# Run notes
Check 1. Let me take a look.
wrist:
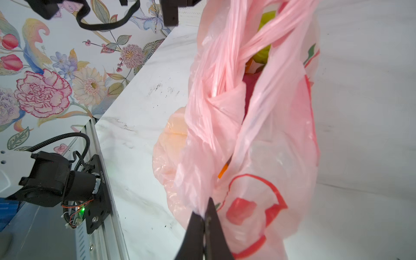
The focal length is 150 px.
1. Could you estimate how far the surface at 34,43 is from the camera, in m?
0.426 m
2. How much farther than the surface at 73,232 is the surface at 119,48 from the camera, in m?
0.194 m
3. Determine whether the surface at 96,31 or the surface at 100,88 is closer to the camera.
the surface at 96,31
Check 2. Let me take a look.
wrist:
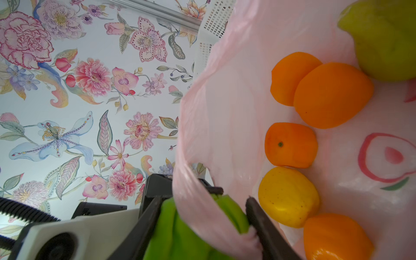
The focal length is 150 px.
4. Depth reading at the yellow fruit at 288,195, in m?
0.196 m
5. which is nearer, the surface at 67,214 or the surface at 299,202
the surface at 299,202
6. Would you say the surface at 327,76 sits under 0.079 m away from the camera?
no
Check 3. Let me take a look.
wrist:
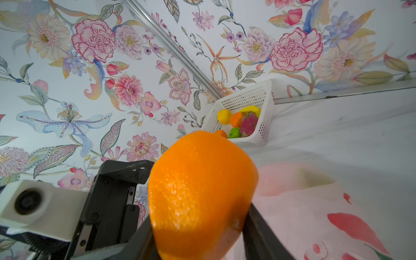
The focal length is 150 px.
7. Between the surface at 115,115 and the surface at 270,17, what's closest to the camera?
the surface at 270,17
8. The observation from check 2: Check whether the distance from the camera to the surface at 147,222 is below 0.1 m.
yes
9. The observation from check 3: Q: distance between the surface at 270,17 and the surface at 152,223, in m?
0.533 m
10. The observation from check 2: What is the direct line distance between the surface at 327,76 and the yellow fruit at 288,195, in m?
0.146 m
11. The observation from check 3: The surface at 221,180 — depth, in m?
0.073 m
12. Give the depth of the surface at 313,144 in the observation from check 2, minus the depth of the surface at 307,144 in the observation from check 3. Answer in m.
-0.206 m
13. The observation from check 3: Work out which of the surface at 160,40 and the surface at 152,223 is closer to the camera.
the surface at 152,223
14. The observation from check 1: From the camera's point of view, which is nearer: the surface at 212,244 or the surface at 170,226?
the surface at 212,244
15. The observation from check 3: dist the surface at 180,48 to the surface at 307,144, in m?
0.670 m
